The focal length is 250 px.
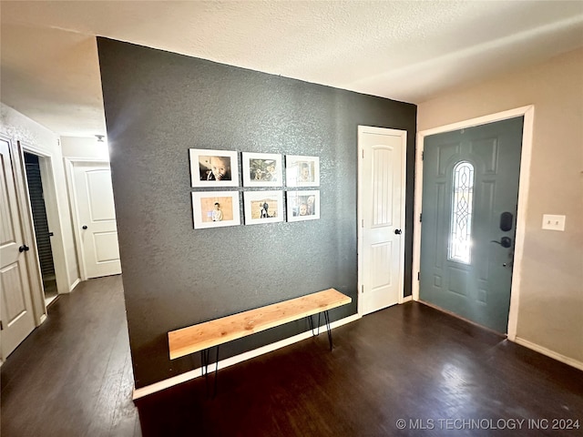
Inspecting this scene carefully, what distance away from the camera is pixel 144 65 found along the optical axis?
66.0 inches

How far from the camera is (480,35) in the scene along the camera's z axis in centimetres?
164

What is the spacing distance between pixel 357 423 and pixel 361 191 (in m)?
1.96

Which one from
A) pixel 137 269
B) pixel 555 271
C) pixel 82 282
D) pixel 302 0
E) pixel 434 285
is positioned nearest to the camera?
pixel 302 0

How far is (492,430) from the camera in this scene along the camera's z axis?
4.90 ft

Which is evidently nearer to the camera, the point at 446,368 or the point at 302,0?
the point at 302,0

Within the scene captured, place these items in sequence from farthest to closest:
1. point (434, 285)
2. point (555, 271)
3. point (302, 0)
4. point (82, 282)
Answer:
point (82, 282) → point (434, 285) → point (555, 271) → point (302, 0)

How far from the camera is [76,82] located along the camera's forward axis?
7.03 ft

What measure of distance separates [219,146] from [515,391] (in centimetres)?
279

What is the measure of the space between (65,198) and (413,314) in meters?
5.18

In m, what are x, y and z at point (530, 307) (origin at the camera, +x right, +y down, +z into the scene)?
(2.11, 0.78, 2.21)

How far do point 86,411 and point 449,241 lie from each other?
350cm

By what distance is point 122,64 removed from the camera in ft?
5.31

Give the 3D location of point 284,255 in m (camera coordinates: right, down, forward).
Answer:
(-0.06, 0.34, 2.32)

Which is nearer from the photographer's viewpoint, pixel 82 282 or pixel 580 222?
pixel 580 222

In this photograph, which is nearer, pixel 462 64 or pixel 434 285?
pixel 462 64

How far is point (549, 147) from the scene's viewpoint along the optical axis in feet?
6.66

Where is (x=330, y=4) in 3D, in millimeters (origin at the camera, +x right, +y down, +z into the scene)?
(208, -1151, 1345)

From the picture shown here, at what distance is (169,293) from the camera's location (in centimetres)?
186

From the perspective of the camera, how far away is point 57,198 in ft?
11.9

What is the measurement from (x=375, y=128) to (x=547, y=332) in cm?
239

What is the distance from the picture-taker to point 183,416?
1643 mm

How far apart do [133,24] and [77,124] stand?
272 cm
